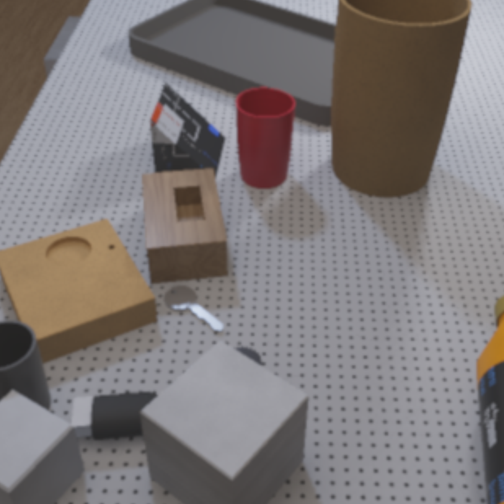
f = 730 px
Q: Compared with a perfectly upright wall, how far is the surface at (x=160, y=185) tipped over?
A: 90°
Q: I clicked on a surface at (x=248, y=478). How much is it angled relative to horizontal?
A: 90°
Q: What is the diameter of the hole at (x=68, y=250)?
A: 3.1 cm
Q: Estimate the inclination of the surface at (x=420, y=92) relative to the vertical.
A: 1°
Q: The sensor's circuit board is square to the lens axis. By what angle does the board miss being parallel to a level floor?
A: 48°
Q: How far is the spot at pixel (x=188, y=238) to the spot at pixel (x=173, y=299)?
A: 4.2 cm
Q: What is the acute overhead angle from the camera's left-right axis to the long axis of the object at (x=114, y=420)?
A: 5°
